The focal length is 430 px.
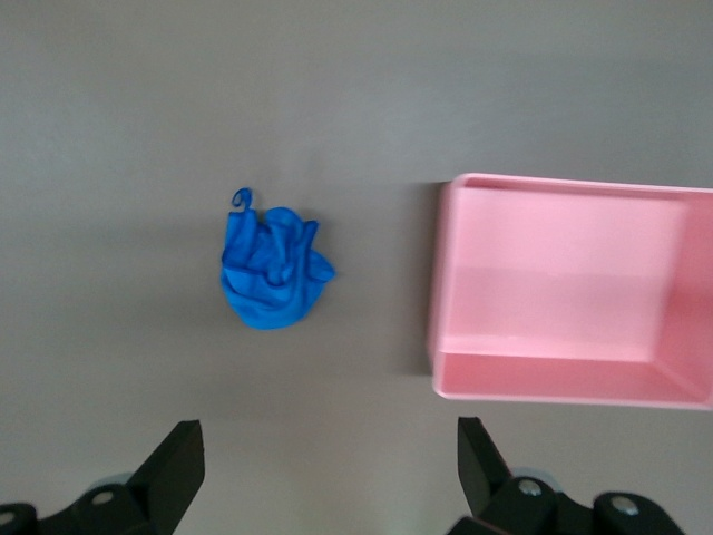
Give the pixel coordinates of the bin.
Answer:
(447,291)

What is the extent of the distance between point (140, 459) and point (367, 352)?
13.72 inches

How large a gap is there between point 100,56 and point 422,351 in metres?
0.515

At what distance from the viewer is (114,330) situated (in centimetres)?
54.9

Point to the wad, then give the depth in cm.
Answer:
[272, 271], 50.1 cm

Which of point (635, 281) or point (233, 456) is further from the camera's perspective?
point (233, 456)

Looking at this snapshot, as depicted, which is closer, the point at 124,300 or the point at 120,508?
the point at 120,508

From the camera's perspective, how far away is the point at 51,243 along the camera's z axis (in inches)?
20.58

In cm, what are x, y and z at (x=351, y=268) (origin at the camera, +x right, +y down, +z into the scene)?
(-1.0, -0.2, 53.7)

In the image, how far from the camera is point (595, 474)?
605mm

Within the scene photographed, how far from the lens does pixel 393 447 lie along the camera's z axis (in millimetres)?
591

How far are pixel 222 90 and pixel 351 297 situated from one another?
28.5cm

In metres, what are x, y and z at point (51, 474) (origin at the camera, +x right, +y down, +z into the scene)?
(-0.426, 0.284, 0.592)

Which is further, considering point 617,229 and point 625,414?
point 625,414

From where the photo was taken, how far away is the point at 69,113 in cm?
49.1

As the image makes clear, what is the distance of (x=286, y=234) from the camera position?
1.612 feet

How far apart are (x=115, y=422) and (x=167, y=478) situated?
0.552m

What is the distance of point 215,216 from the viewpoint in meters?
0.521

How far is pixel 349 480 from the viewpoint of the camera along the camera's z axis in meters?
0.601
